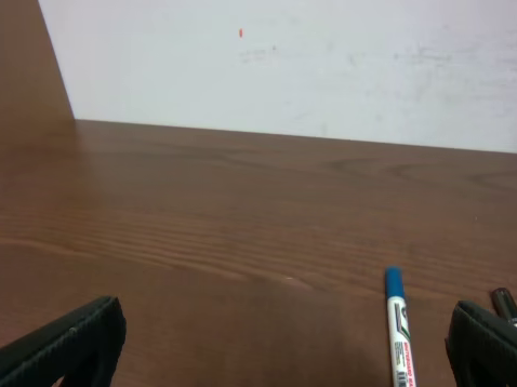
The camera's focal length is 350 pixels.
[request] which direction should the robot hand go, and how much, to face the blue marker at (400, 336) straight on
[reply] Right 8.8 cm and down 14.0 cm
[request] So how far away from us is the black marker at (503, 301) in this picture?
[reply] About 30.0 cm
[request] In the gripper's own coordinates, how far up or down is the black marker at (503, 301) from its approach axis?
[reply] Down 14.3 cm
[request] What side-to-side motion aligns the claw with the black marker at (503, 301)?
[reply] Right 18.9 cm
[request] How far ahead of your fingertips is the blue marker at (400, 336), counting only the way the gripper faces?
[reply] About 11.8 cm
